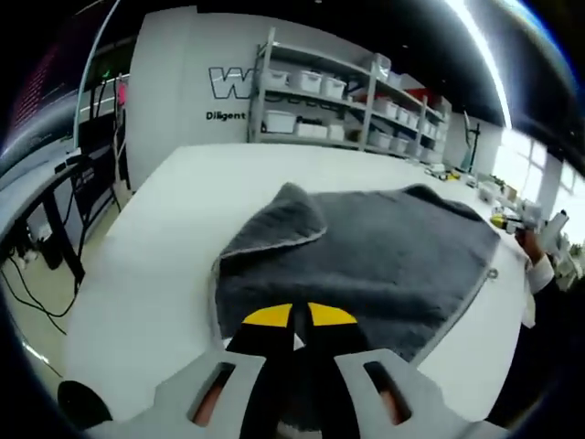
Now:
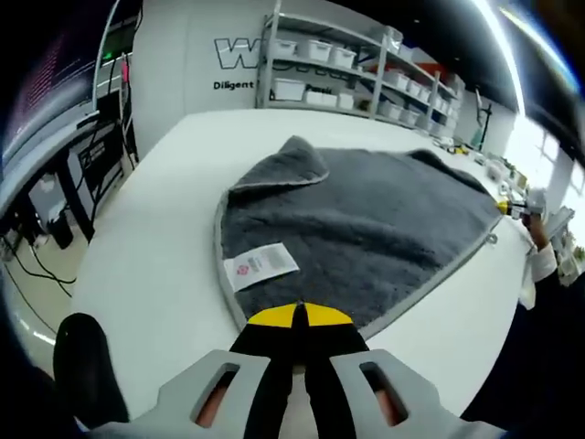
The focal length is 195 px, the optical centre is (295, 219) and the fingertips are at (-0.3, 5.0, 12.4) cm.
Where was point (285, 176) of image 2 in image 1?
[281, 233]
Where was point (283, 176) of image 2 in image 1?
[279, 234]
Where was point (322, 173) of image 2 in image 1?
[320, 228]
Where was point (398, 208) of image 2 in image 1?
[400, 261]
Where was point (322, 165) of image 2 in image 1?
[319, 219]
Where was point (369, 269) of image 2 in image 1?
[376, 336]
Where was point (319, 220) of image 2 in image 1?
[320, 288]
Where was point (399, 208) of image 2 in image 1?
[401, 261]
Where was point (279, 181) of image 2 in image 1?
[274, 243]
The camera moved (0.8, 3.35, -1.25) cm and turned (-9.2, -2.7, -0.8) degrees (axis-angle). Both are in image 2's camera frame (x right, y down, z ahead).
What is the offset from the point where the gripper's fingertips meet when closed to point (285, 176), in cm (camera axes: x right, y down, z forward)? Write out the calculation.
Same point in image 1: (281, 233)
Lens distortion: small
Corrected for the turn = (281, 233) rotated by (9.2, 2.7, 0.8) degrees = (290, 201)
Shift in y = 201 - 176 = 25 px
Pixels from centre = 201 - 219 = -18 px
Depth = (focal length * move down - pixels from centre * move ahead) / shift = (195 * 3.35 - (-18) * (-1.25)) / 25 = (653.25 - 22.5) / 25 = 630.75 / 25 = 25.2 cm
Right of the camera = (x - centre x) * depth / focal length = (285 - 295) * 25.2 / 195 = -1.3 cm
Down from the camera = (y - centre y) * depth / focal length = (176 - 219) * 25.2 / 195 = -5.6 cm
From the fingertips = (right, down, depth) - fingertips = (-1.3, -5.6, 25.2) - (-0.3, 5.0, 12.4) = (-1.0, -10.6, 12.8) cm
If I closed now, would that point be between the fingertips? no
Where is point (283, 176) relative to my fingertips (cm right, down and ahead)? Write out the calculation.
Same point in image 1: (279, 234)
Lens distortion: too large to triangulate
Depth ~ 24.2 cm
Right of the camera ~ -1.5 cm
Down from the camera ~ -5.5 cm
From the fingertips = (right, down, depth) - fingertips = (-1.5, -5.5, 24.2) - (-0.3, 5.0, 12.4) = (-1.2, -10.5, 11.8) cm
If I closed now, would that point be between the fingertips? no
